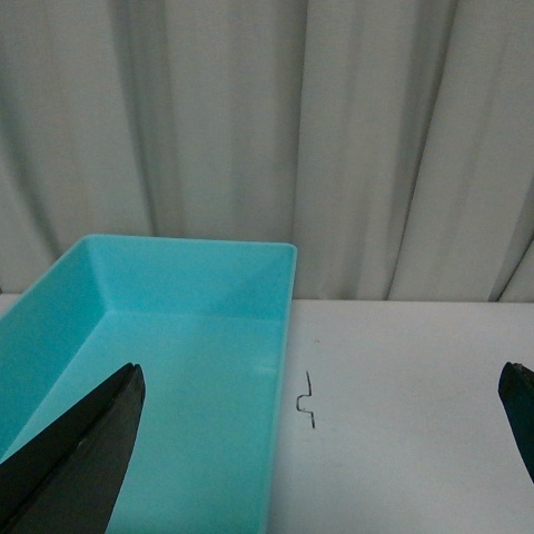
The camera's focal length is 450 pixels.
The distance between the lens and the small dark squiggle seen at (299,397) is 17.4 in.
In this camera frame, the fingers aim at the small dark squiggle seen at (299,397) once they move down.
